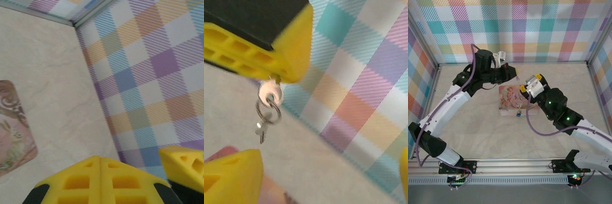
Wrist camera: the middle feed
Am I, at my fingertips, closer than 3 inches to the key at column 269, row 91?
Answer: yes
